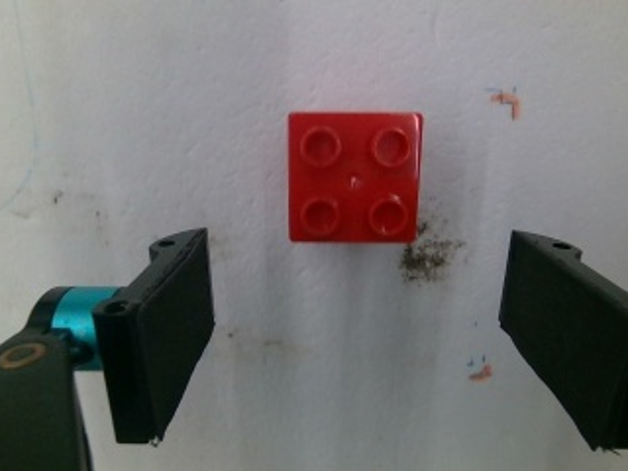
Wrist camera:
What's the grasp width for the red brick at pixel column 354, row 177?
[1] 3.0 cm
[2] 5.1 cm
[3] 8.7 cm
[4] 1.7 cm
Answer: [1] 3.0 cm
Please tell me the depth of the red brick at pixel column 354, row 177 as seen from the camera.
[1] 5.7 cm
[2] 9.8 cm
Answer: [2] 9.8 cm
